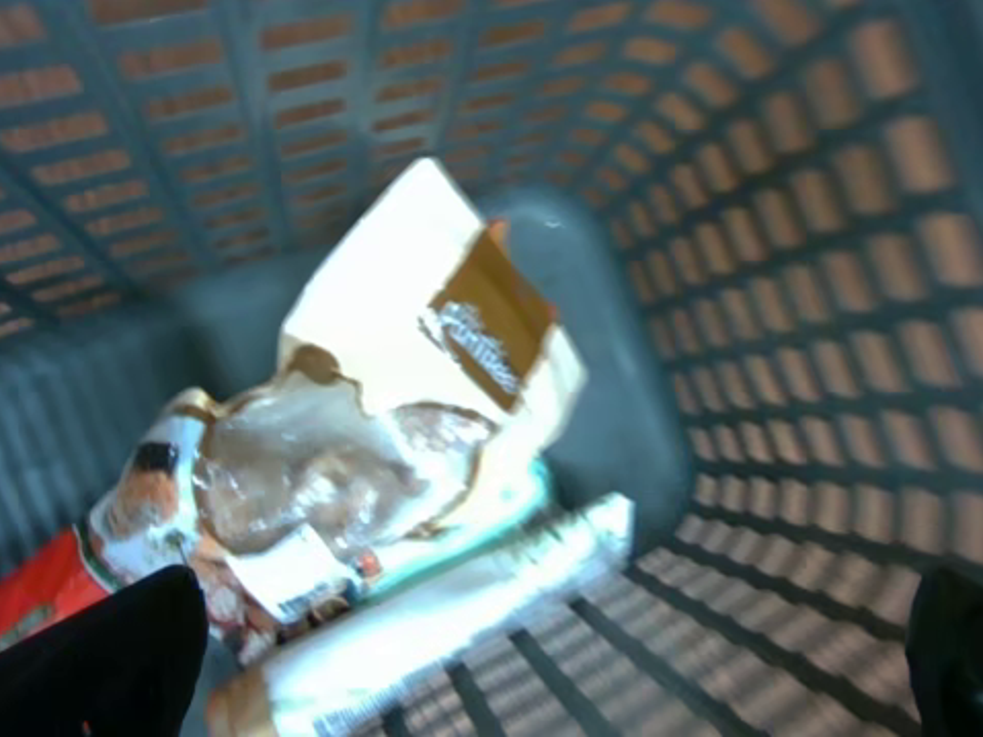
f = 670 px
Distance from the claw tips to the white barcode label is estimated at 230 mm.
